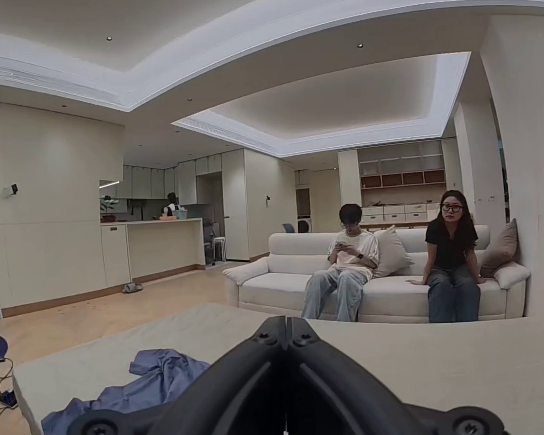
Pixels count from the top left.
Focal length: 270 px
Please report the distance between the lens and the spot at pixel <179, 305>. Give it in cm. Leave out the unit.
289.5
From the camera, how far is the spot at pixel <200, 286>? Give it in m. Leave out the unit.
3.787
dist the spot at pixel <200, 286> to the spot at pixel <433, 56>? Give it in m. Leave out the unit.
4.323
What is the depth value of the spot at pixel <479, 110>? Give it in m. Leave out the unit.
2.794
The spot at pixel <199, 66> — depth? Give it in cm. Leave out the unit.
232.2
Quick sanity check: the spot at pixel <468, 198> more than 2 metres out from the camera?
Yes.
